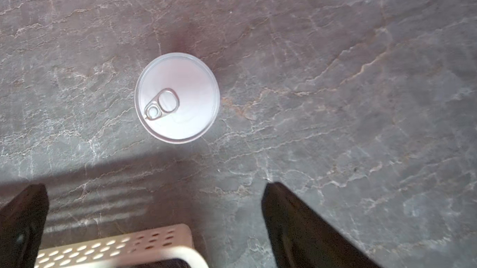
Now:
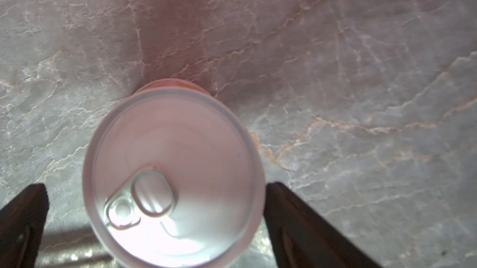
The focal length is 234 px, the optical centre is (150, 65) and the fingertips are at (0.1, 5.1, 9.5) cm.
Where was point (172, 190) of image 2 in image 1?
[177, 99]
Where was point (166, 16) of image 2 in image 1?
[174, 36]
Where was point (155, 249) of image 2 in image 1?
[169, 130]
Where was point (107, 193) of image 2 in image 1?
[145, 103]
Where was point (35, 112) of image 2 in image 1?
[99, 91]
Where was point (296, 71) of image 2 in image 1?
[250, 62]
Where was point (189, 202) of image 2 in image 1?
[185, 103]
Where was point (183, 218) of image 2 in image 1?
[182, 113]
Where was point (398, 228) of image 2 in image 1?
[323, 154]
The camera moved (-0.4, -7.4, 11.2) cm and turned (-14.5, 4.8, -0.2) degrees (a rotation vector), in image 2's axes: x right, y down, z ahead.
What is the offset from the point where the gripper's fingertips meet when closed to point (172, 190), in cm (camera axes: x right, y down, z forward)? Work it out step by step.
Same point in image 1: (177, 99)
Lens distortion: small
Corrected for the turn = (177, 99) rotated by (14.5, -4.8, 0.2) degrees = (157, 39)
Disparity in y = 39 - 190 = -151 px
Pixels from centre = 39 - 65 = -26 px
Depth = (focal length * move down - pixels from centre * move ahead) / disparity = (234 * (-7.4) - (-26) * 11.2) / (-151) = (-1731.6 - (-291.2)) / (-151) = -1440.4 / (-151) = 9.5 cm
Right of the camera ≈ 0.9 cm
Down from the camera ≈ 4.8 cm
From the fingertips = (right, down, depth) - fingertips = (0.9, 4.8, 9.5) - (0.1, 5.1, 9.5) = (0.8, -0.3, 0.0) cm
Would the fingertips close on that exact spot? yes
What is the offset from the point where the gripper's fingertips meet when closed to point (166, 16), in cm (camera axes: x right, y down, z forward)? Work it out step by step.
Same point in image 1: (174, 36)
Lens distortion: small
Corrected for the turn = (174, 36) rotated by (14.5, -4.8, 0.2) degrees = (155, -27)
Disparity in y = -27 - 16 = -43 px
Pixels from centre = -27 - 65 = -92 px
Depth = (focal length * move down - pixels from centre * move ahead) / disparity = (234 * (-7.4) - (-92) * 11.2) / (-43) = (-1731.6 - (-1030.4)) / (-43) = -701.2 / (-43) = 16.3 cm
Right of the camera ≈ 1.1 cm
Down from the camera ≈ -3.1 cm
From the fingertips = (right, down, depth) - fingertips = (1.1, -3.1, 16.3) - (0.1, 5.1, 9.5) = (1.0, -8.2, 6.8) cm
Would the fingertips close on that exact spot? no
